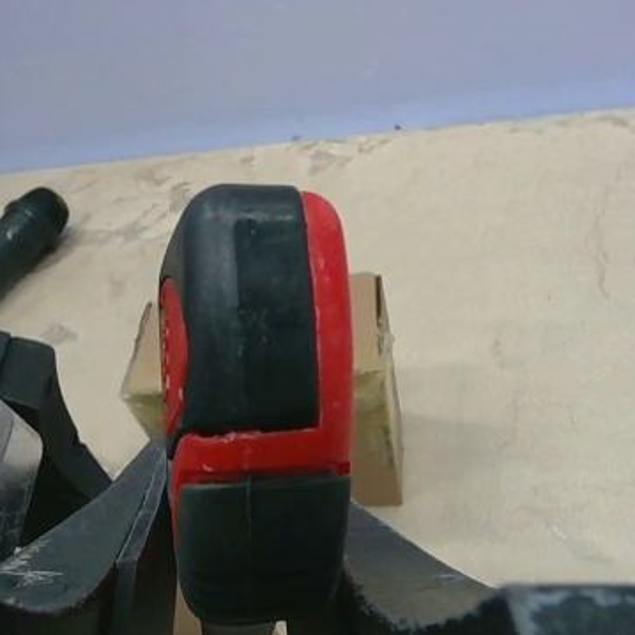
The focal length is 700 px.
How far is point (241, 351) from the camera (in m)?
0.07
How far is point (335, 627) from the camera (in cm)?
6.7
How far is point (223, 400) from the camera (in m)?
0.07
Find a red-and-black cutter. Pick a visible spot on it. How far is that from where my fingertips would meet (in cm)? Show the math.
Where the fingertips would meet: at (230, 457), depth ~ 14.9 cm
Red-and-black cutter: at (255, 328), depth ~ 6.8 cm
Ahead = object depth - fingertip depth = 6.8 - 14.9 = -8.1 cm
Right of the fingertips ~ 0.3 cm
Down from the fingertips ~ -2.2 cm
Straight-line distance = sqrt(ahead**2 + right**2 + down**2) = sqrt((-8.1)**2 + 0.3**2 + (-2.2)**2) = 8.4 cm
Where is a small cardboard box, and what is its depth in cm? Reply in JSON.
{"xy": [377, 437], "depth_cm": 30.3}
